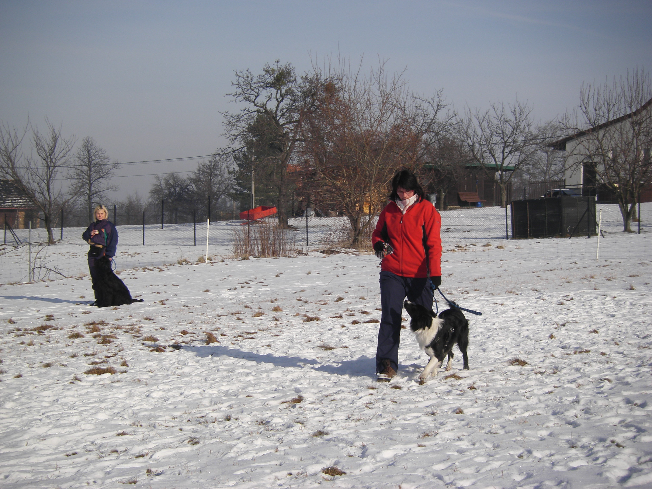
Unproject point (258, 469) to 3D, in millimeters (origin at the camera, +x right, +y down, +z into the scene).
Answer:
(-406, 1349, 2783)

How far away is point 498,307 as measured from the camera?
716cm

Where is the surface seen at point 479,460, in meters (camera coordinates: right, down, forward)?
(0.92, 1.29, 2.76)

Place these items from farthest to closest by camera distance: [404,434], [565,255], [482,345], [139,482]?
[565,255] > [482,345] > [404,434] > [139,482]

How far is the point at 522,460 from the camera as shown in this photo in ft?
8.98

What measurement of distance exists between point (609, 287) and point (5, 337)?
9.37 m

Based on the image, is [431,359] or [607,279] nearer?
[431,359]

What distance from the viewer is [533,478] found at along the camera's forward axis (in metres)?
2.54

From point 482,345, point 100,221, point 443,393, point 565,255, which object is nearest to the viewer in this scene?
point 443,393

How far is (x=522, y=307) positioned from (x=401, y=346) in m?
2.58

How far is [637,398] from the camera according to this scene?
3.51m

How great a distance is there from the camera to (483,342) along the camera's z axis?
5445mm

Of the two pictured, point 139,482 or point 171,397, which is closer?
point 139,482

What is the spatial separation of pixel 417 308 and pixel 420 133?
15237 millimetres

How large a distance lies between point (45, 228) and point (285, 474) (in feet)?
134

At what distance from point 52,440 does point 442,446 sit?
2697 mm

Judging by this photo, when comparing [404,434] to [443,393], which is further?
[443,393]

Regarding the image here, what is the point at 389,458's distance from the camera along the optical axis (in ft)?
9.35

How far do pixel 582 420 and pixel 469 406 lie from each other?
77 centimetres

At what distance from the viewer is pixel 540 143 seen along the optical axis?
4231cm

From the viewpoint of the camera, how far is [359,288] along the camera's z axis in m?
9.66

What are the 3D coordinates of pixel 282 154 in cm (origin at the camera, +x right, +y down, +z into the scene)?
(-276, -565, 2917)

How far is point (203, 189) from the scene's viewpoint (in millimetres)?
59438
